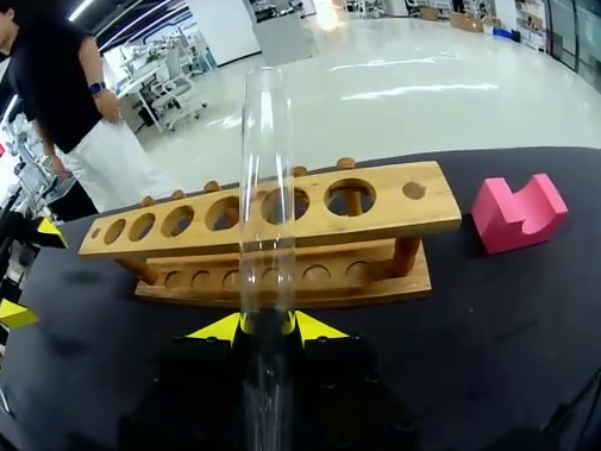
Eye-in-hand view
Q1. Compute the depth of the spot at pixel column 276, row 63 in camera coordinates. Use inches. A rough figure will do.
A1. Roughly 123 inches.

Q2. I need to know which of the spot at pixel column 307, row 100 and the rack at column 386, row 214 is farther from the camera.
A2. The spot at pixel column 307, row 100.

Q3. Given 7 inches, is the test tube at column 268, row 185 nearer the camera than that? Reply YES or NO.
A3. YES.

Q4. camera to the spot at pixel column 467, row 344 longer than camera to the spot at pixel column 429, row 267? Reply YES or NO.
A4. NO.

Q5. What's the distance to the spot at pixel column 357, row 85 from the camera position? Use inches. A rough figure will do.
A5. Roughly 87 inches.

